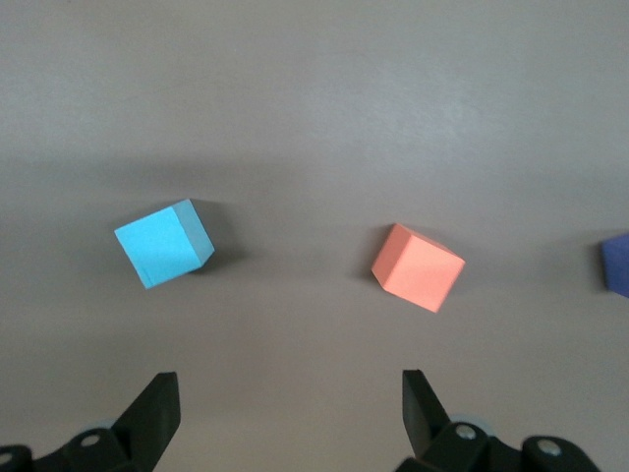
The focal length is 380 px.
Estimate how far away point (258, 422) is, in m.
0.461
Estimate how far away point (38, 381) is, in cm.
43.3
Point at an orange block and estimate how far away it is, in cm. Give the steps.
Position in the image: (416, 269)
Edge pixels: (380, 251), (451, 286)
Size in pixels = sqrt((451 - 380)**2 + (286 - 251)**2) = 79 px
Real size ~ 8.1 cm
Distance from the camera = focal length * real size / size in pixels = 380 * 8.1 / 79 = 39.0 cm
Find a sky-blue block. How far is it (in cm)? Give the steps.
Position in the image: (167, 245)
Edge pixels: (130, 260), (203, 228)
Size in pixels = sqrt((203 - 130)**2 + (260 - 228)**2) = 80 px
Real size ~ 7.4 cm
Distance from the camera = focal length * real size / size in pixels = 380 * 7.4 / 80 = 35.1 cm
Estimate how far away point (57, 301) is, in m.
0.412
